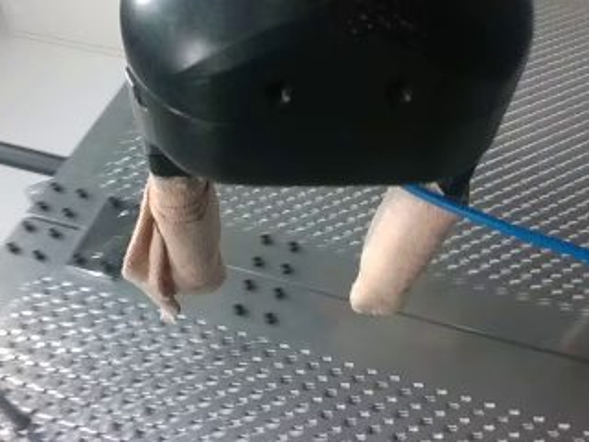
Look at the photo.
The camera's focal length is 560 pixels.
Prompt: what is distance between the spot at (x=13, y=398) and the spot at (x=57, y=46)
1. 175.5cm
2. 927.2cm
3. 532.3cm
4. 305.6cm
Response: 1.

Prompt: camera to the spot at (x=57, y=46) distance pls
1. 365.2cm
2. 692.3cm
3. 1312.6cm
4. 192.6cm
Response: 4.

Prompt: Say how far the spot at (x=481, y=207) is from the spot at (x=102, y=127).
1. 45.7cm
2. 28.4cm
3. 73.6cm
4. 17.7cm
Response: 1.

